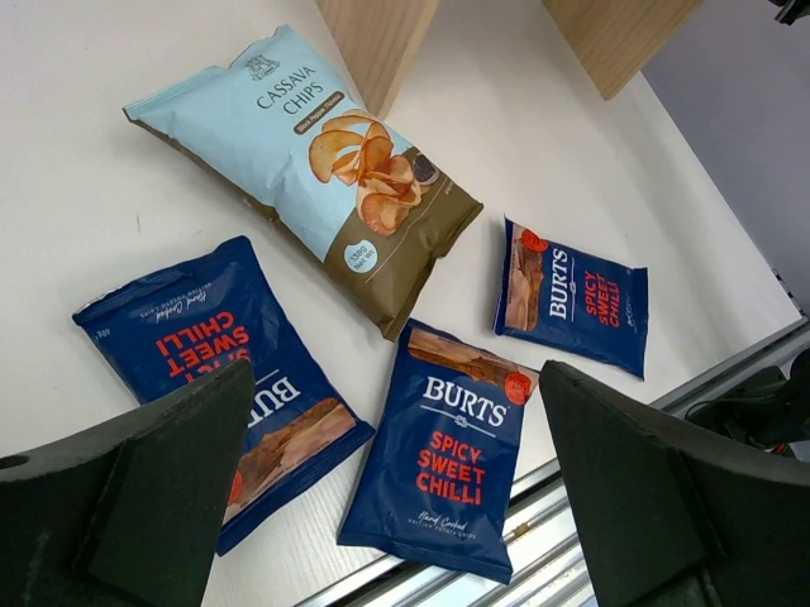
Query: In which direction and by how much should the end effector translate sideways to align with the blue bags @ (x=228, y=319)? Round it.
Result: left by 13 centimetres
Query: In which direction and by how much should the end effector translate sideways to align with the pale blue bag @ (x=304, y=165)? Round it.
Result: left by 8 centimetres
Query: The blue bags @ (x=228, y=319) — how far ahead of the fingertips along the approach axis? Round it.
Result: 15 centimetres
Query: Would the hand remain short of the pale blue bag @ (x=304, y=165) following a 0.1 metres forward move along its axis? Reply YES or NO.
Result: YES
